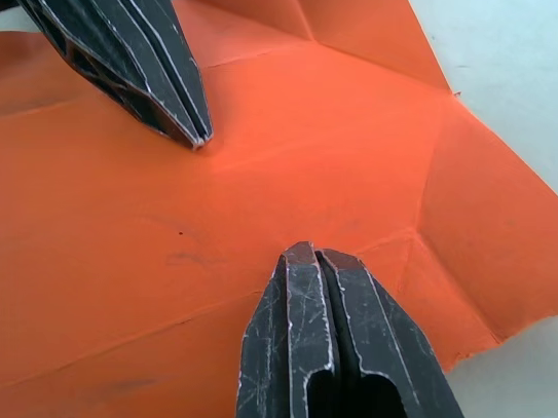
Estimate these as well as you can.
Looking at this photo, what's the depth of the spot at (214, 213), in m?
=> 0.111 meters
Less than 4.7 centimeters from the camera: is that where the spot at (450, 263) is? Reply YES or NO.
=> NO
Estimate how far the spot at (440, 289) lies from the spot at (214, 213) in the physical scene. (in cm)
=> 6.2 centimeters
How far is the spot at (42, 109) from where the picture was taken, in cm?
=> 12.4 centimeters
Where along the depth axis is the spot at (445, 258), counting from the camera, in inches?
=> 4.1 inches
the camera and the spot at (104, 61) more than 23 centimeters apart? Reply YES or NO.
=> NO
